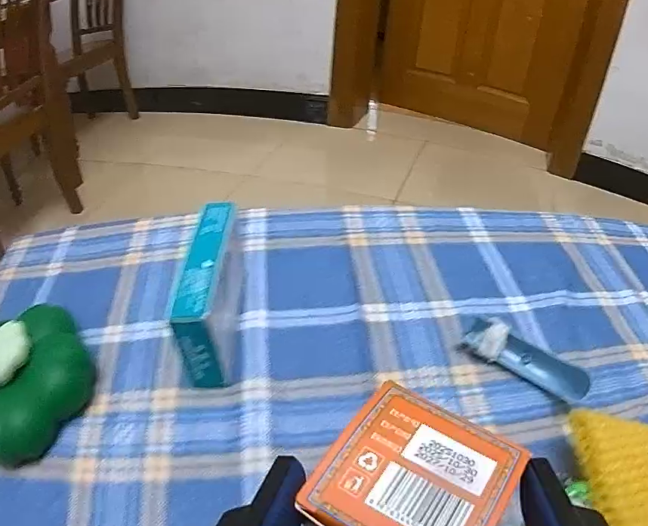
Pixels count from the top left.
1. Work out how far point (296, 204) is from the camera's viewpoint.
1405 mm.
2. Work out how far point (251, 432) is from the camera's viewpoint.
198 mm.
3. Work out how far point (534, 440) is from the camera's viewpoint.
188 mm.
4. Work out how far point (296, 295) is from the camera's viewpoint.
268 mm.
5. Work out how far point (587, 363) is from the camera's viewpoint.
223 mm.
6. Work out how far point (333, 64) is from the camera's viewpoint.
1696 mm.
